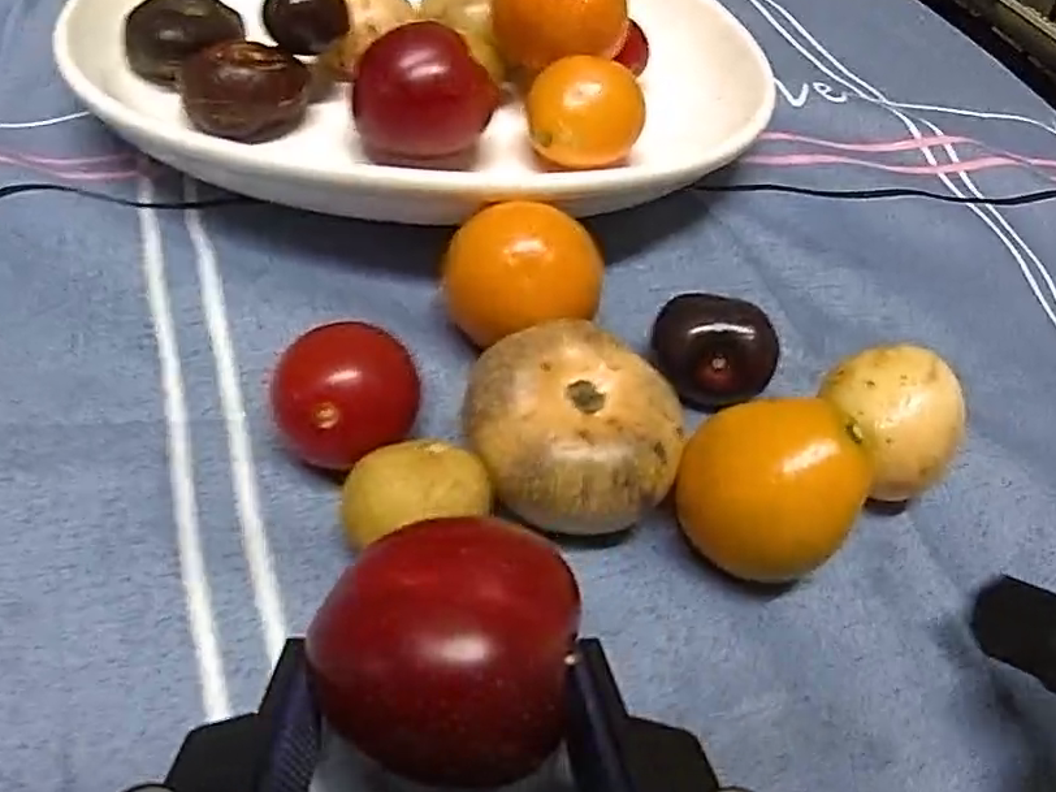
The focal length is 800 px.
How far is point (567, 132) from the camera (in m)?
0.216
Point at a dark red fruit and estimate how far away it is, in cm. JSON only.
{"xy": [445, 652], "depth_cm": 9.8}
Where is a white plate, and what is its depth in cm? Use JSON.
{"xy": [699, 60], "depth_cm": 27.7}
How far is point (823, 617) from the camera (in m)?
0.157
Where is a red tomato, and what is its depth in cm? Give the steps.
Position in the image: (342, 392)
Edge pixels: (277, 430), (411, 354)
Size in the image = √((411 - 277)² + (430 - 354)²) = 154 px
True size ≈ 3.0 cm
Depth = focal length × true size / size in the image = 800 × 3.0 / 154 = 15.6 cm
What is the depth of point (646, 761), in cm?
8.3
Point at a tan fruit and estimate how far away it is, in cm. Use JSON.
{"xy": [571, 444], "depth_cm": 14.7}
